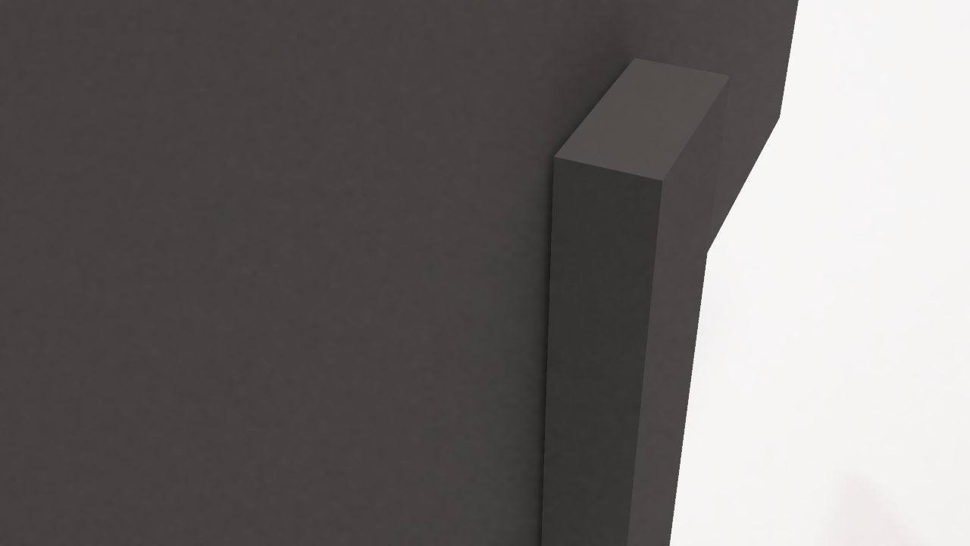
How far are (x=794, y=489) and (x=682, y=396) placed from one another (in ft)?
0.796

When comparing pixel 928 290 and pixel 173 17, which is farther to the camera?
pixel 928 290

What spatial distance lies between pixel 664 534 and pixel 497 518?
4.05 inches

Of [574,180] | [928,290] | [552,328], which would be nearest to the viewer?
[574,180]

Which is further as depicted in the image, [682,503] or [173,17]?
[682,503]

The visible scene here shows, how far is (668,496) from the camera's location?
360 mm

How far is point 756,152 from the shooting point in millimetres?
524

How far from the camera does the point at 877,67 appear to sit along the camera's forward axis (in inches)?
36.35

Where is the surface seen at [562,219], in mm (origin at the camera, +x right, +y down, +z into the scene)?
(18, -12, 263)

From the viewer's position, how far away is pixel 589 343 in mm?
280

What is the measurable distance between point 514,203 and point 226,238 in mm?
105

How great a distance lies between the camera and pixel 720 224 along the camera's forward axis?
0.482m

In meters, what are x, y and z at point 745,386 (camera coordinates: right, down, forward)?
(0.138, 0.060, 0.613)

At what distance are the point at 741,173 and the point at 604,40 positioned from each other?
24.2cm

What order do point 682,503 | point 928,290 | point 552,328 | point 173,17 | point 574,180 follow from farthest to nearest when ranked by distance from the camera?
point 928,290, point 682,503, point 552,328, point 574,180, point 173,17

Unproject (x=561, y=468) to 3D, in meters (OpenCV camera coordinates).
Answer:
(0.020, 0.052, 0.308)

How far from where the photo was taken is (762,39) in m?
0.468

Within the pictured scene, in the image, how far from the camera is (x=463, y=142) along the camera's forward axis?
0.688 ft

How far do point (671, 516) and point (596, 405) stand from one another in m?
0.103

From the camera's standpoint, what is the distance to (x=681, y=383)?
331 millimetres

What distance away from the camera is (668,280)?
27.8 cm

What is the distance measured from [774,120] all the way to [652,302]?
1.027ft

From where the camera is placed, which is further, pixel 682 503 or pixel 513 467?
pixel 682 503
